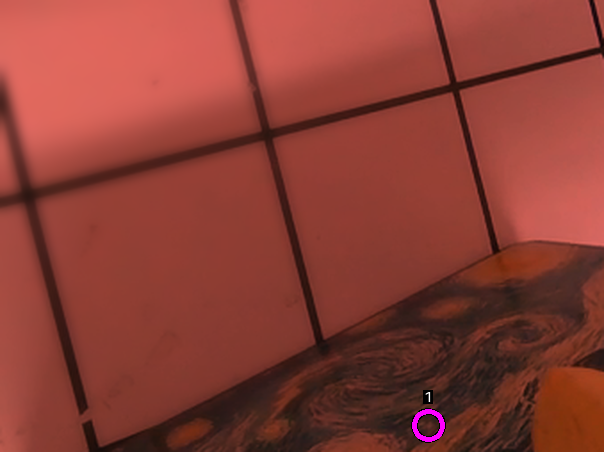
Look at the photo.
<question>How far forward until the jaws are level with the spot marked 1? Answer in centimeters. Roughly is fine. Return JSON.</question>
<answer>{"result_cm": 8}</answer>
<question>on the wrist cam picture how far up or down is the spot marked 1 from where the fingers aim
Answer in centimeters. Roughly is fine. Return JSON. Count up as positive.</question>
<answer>{"up_cm": -9}</answer>
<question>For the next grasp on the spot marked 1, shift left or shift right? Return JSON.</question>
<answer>{"result": "right"}</answer>
